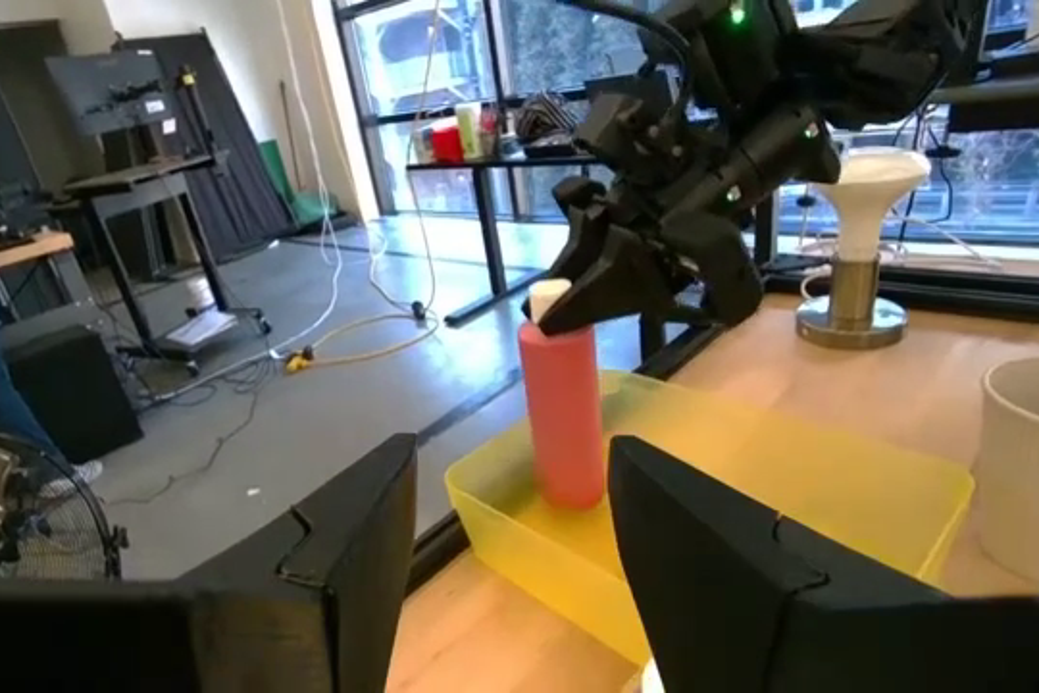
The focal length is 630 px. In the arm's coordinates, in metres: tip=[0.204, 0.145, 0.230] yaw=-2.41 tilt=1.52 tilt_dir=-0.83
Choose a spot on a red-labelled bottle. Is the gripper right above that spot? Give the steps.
Red-labelled bottle: pixel (557, 357)
Spot straight below the gripper: below the image
Offset right in the image ≈ 0.038 m
Offset up in the image ≈ 0.262 m
Image right, in the arm's axes = (cos(yaw), sin(yaw)) = (cos(-2.41), sin(-2.41)) = (-0.744, -0.668)
Image up, in the arm's axes = (-sin(yaw), cos(yaw)) = (0.668, -0.744)
Move = offset right × image right + offset up × image up = 0.038 × (-0.744, -0.668) + 0.262 × (0.668, -0.744) = (0.147, -0.220) m
Target = tip + move = (0.204, 0.145) + (0.147, -0.220) = (0.351, -0.075) m
Distance to move = √(0.147² + (-0.220)²) = 0.265 m
Lined up (within 0.02 m)? 0.265 ≥ 0.02, so no
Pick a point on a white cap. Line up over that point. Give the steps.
White cap: pixel (549, 289)
Spot straight below the gripper: below the image
Offset right in the image ≈ 0.039 m
Offset up in the image ≈ 0.287 m
Image right, in the arm's axes = (cos(yaw), sin(yaw)) = (cos(-2.41), sin(-2.41)) = (-0.744, -0.668)
Image up, in the arm's axes = (-sin(yaw), cos(yaw)) = (0.668, -0.744)
Move = offset right × image right + offset up × image up = 0.039 × (-0.744, -0.668) + 0.287 × (0.668, -0.744) = (0.163, -0.240) m
Target = tip + move = (0.204, 0.145) + (0.163, -0.240) = (0.367, -0.095) m
Distance to move = √(0.163² + (-0.240)²) = 0.290 m
Already lined up (within 0.02 m)? 0.290 ≥ 0.02, so no
